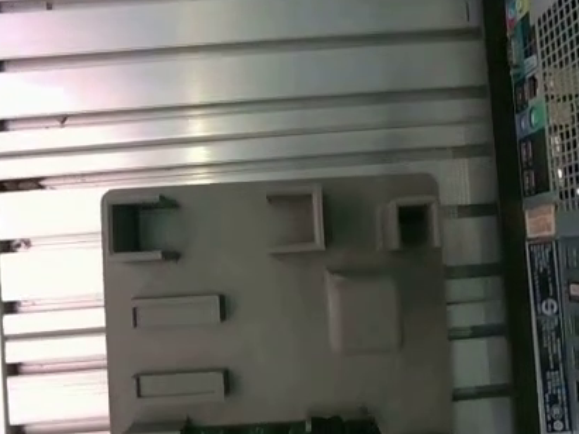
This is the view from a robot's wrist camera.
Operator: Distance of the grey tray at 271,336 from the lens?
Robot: 35.2 centimetres.
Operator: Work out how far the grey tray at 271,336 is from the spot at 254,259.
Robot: 4.9 centimetres.
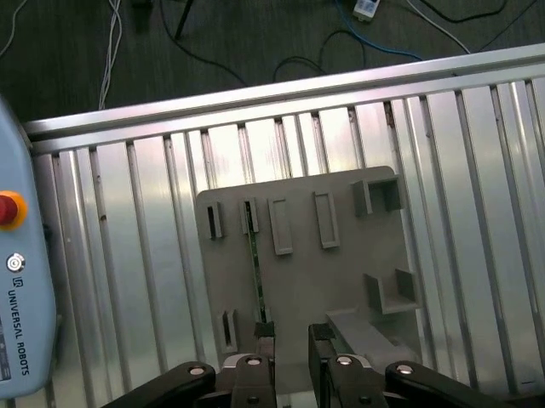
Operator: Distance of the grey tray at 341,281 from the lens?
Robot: 34.5 centimetres.
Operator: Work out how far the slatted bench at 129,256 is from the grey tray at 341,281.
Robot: 22.1 centimetres.
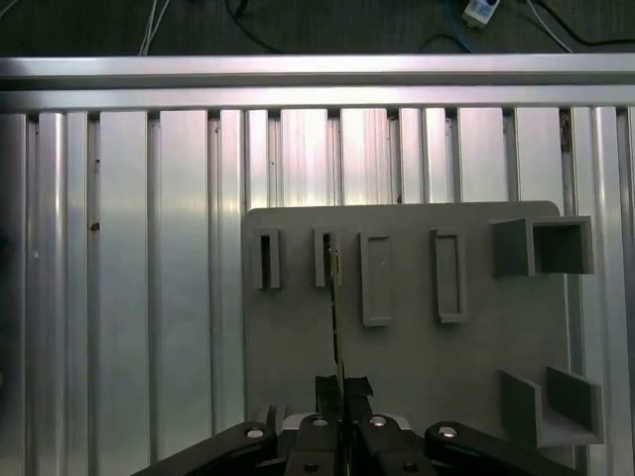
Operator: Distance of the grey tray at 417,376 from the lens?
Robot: 24.9 centimetres.
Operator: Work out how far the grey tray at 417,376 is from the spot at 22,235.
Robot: 27.2 centimetres.
